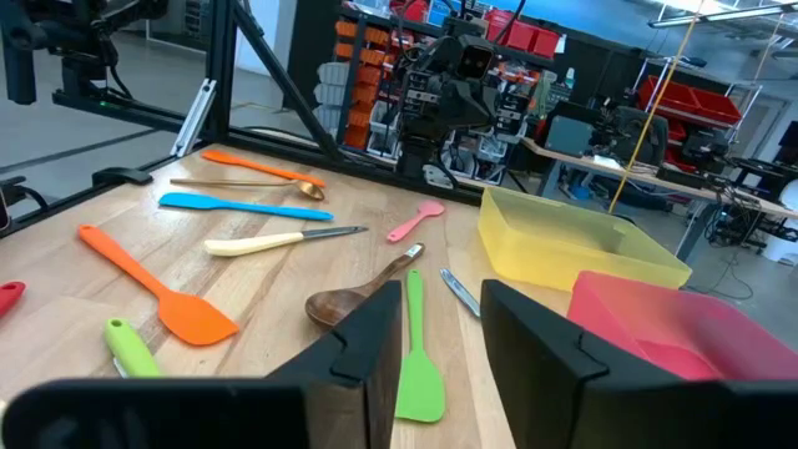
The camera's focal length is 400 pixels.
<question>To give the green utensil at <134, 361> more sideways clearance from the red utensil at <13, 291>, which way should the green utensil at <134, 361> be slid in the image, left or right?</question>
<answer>right</answer>
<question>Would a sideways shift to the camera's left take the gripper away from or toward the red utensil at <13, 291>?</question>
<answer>toward</answer>
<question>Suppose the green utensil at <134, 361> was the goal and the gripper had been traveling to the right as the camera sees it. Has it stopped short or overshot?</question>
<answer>overshot</answer>
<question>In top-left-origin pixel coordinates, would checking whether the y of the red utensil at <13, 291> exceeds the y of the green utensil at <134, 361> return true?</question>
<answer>no</answer>
